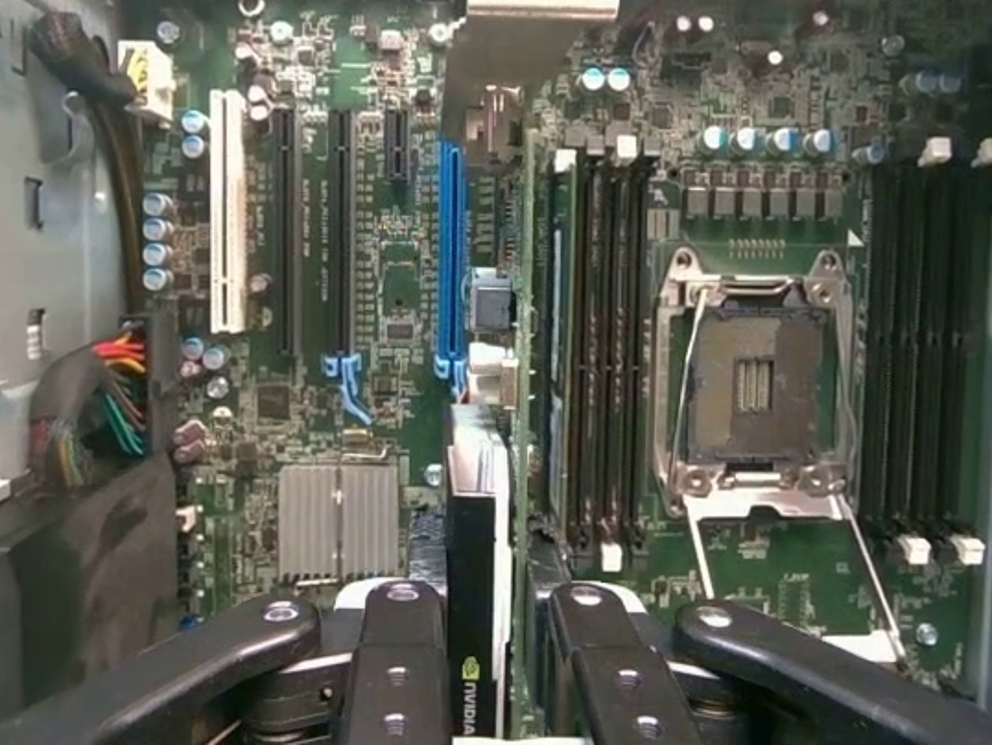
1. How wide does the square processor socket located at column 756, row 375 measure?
51 millimeters
